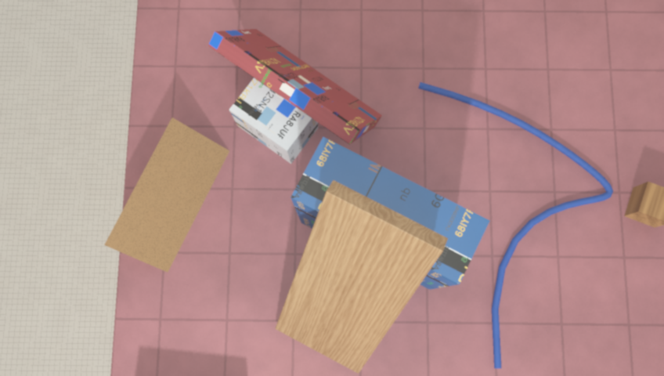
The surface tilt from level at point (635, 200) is 90°.
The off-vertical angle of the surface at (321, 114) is 59°.
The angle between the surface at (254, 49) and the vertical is 31°.
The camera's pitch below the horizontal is 79°.
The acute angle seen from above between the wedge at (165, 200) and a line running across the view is 65°.
